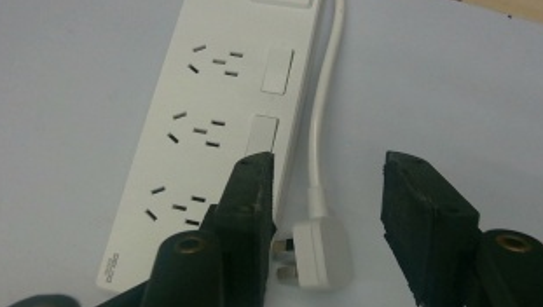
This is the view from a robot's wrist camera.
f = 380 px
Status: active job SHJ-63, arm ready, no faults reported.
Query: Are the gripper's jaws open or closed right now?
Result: The jaws are open, with a gap between them.
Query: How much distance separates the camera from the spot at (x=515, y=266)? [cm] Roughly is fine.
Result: 6
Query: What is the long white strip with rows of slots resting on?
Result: A pale, flat surface
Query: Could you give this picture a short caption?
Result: Gripper reaching down over a power strip
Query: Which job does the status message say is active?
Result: SHJ-63
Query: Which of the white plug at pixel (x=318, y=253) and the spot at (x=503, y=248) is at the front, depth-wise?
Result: spot at (x=503, y=248)
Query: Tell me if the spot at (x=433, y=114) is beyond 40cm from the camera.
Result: no
